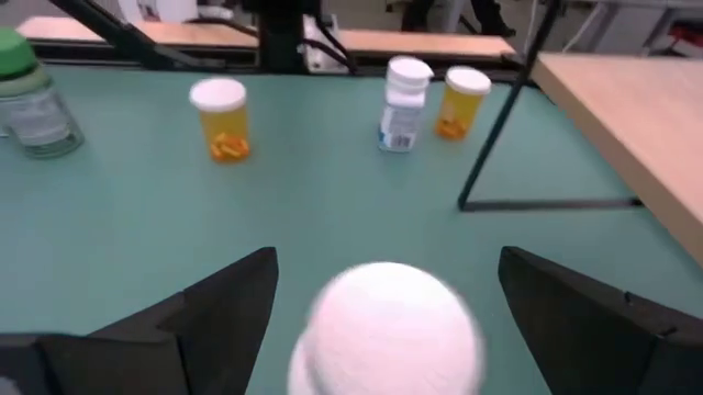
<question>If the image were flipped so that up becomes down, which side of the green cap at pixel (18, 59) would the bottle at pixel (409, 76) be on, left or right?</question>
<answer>right</answer>
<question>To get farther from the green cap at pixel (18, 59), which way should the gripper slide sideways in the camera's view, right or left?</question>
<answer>right</answer>
